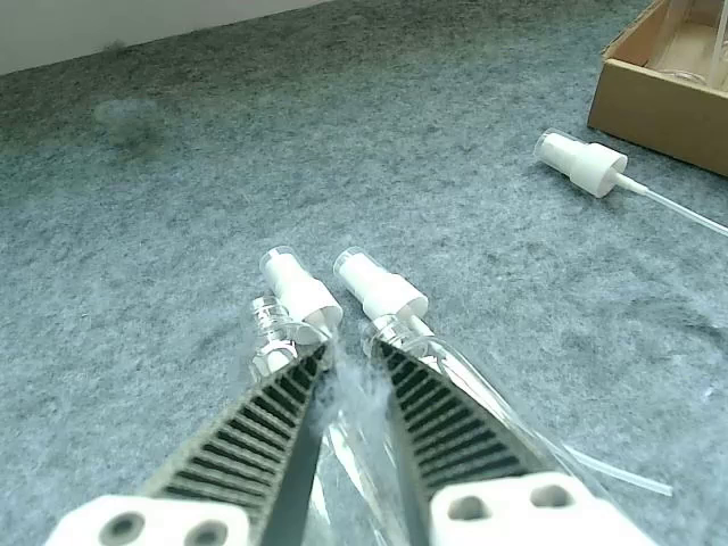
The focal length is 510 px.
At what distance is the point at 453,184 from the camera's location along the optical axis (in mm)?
275

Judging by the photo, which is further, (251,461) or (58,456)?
(58,456)

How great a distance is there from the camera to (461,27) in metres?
0.375

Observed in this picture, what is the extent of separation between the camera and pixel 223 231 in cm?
26.6

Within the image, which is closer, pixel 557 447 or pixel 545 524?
pixel 545 524

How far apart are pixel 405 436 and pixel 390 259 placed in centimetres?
16.0

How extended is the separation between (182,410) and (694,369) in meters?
0.203

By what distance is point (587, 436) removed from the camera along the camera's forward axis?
18.8 cm

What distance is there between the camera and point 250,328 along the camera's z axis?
0.750 feet

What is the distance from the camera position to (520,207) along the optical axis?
0.856 feet

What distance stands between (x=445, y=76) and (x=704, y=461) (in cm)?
25.9

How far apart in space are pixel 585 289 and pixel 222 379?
161mm

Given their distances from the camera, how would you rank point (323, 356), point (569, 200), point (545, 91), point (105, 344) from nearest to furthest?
point (323, 356) → point (105, 344) → point (569, 200) → point (545, 91)

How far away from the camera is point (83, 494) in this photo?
18.9cm

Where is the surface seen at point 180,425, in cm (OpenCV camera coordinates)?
(-7.2, 6.1, 20.3)

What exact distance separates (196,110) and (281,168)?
8.8cm

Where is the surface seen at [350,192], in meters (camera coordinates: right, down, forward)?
(-0.007, -0.042, 0.277)

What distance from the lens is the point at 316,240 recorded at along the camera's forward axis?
258mm

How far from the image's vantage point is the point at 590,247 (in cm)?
24.1

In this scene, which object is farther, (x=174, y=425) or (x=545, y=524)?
(x=174, y=425)

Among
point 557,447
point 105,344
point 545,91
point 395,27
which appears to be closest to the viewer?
point 557,447

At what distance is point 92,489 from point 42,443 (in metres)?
0.032

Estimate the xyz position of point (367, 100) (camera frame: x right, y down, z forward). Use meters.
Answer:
(0.002, -0.108, 0.329)
